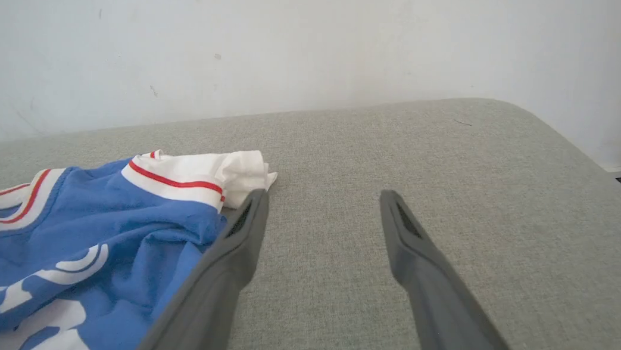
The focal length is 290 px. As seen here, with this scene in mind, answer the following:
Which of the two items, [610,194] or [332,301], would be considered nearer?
[332,301]

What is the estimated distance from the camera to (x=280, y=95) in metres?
0.507

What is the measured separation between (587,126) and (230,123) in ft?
2.258

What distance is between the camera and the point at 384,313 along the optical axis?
0.563 ft

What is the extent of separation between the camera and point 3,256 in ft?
0.715

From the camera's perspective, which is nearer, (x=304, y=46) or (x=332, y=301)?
(x=332, y=301)

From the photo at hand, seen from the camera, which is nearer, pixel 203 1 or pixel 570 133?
pixel 203 1

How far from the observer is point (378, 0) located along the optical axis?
406 millimetres

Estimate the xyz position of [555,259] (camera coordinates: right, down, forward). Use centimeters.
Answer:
(16.5, 5.7, 18.9)

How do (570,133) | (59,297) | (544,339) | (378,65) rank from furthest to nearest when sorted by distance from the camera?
(570,133) → (378,65) → (59,297) → (544,339)

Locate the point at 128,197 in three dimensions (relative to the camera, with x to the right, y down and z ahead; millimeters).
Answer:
(-140, 17, 231)

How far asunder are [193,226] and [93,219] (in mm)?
86

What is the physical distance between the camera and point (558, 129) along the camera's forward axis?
0.554 meters

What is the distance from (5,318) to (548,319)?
0.303 meters

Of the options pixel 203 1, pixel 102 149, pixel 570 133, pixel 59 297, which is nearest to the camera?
pixel 59 297

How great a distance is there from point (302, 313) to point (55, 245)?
0.621ft

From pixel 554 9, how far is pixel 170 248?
594 mm

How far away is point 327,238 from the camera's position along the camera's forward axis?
21.5 centimetres

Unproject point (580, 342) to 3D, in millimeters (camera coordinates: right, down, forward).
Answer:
(145, 91, 149)

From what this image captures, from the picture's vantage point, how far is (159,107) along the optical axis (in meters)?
0.519

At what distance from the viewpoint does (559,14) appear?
41.4cm

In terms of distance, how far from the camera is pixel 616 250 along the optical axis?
190 mm
